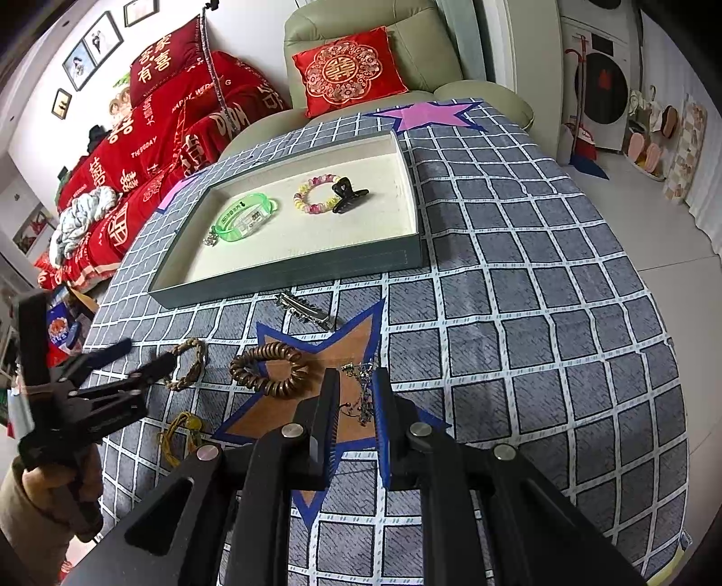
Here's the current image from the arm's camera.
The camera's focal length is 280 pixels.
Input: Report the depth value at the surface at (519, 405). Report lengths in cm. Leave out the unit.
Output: 13.7
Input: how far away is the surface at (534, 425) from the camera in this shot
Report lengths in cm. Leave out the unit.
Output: 12.7
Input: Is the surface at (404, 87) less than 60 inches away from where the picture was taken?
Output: Yes.
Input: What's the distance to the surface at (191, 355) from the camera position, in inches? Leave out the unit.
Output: 8.8
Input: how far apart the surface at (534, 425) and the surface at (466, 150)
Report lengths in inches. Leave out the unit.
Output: 12.9
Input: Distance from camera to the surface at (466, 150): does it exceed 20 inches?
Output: No.
